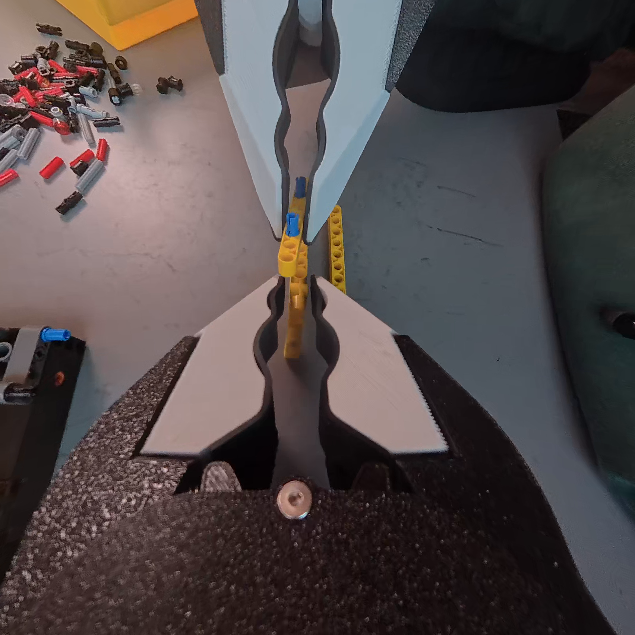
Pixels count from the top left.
Where along the depth axis is the grey worktop at 162,246, counting from the camera? Roughly is fine.
From the look of it, the grey worktop at 162,246 is 7 in from the camera.
the surface at 602,250 further than 4 in from cam
(yes/no)
Yes
which is nearer, the surface at 12,422 or the surface at 235,180
From the camera's viewpoint, the closer of the surface at 12,422 and the surface at 235,180 is the surface at 12,422.
